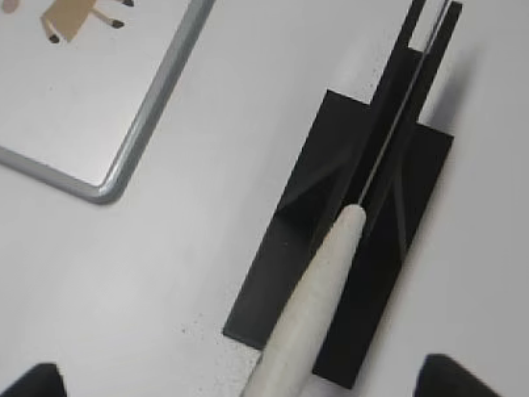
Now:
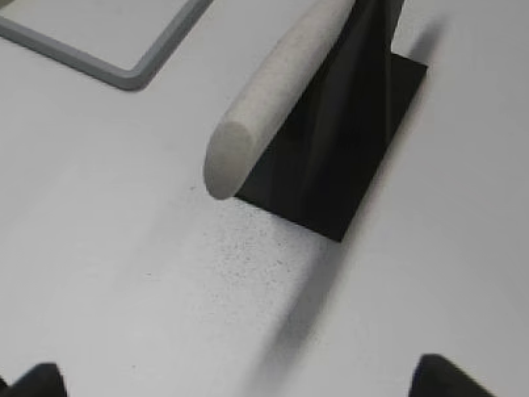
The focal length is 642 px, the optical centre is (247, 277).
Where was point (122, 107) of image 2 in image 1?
[93, 224]
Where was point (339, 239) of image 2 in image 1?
[350, 386]
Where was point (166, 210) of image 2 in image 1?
[156, 362]
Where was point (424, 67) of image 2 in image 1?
[450, 138]
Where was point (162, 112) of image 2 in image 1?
[140, 229]
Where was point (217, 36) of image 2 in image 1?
[195, 111]
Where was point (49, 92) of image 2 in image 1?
[9, 213]
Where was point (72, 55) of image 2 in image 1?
[29, 164]
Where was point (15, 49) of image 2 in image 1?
out of view
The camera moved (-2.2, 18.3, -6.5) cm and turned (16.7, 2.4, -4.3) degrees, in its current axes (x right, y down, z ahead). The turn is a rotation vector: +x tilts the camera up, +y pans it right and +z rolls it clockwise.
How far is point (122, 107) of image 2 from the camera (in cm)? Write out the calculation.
Match in image 1: (93, 224)
Lens distortion: small
Without the rotation = (93, 224) rotated by (-16.7, -2.4, 4.3) degrees = (59, 401)
Parallax in y = 401 - 107 = 294 px
Pixels from centre = 401 - 277 = 124 px
Depth = (focal length × move down - pixels from centre × move ahead) / parallax = (642 × 18.3 - 124 × (-6.5)) / 294 = (11748.6 - (-806)) / 294 = 12554.6 / 294 = 42.7 cm
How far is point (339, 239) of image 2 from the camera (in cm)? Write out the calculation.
Match in image 1: (350, 386)
Lens distortion: small
Without the rotation = (350, 386) rotated by (-16.7, -2.4, 4.3) degrees = (315, 601)
Parallax in y = 601 - 239 = 362 px
Pixels from centre = 601 - 277 = 324 px
Depth = (focal length × move down - pixels from centre × move ahead) / parallax = (642 × 18.3 - 324 × (-6.5)) / 362 = (11748.6 - (-2106)) / 362 = 13854.6 / 362 = 38.3 cm
